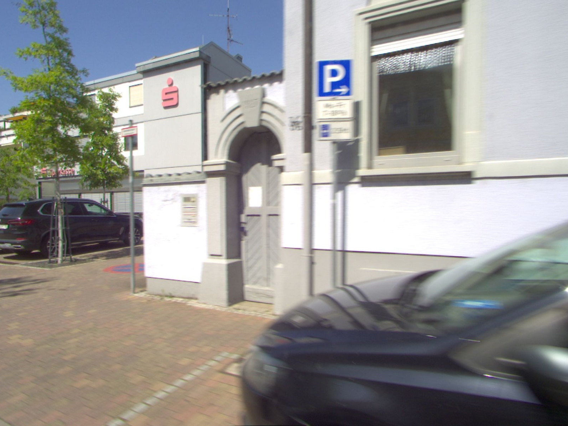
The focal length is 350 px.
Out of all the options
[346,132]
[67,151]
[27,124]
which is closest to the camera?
[346,132]

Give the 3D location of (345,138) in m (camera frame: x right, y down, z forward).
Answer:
(0.75, -0.88, 4.34)

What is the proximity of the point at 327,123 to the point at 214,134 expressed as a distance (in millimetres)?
2025

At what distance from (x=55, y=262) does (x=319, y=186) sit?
8.14 meters

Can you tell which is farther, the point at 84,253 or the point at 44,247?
the point at 84,253

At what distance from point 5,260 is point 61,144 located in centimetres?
349

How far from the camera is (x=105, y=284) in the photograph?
6434mm

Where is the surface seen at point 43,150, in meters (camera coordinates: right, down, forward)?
(-6.20, -1.54, 8.74)

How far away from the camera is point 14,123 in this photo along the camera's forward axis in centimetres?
836

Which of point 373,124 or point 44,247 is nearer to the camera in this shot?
point 373,124

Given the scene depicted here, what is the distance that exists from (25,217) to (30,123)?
2.89 metres

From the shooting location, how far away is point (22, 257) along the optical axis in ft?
32.8

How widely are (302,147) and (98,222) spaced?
32.1 ft

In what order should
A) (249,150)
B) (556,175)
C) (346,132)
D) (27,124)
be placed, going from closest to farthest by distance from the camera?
(556,175), (346,132), (249,150), (27,124)

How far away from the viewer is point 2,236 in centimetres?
984

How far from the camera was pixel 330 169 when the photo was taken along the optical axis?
439cm

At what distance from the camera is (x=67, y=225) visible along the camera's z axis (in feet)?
31.6

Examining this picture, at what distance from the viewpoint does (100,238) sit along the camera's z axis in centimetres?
1183

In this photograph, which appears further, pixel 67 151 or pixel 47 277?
pixel 67 151

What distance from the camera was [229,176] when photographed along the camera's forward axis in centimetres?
533

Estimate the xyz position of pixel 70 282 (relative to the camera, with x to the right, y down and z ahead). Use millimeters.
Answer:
(-4221, 1313, 6691)

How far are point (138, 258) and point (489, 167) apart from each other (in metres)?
8.77

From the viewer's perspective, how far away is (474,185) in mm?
3802
